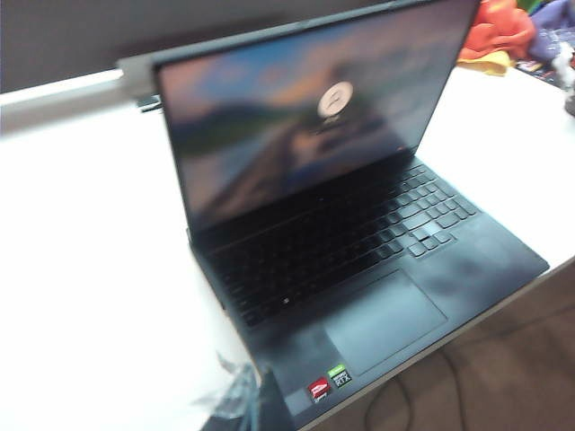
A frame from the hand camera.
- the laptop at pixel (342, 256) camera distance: 47.9 cm
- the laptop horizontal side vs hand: right
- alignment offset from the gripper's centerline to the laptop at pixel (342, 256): right by 6.2 cm, then down by 19.4 cm
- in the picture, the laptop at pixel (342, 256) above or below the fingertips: above
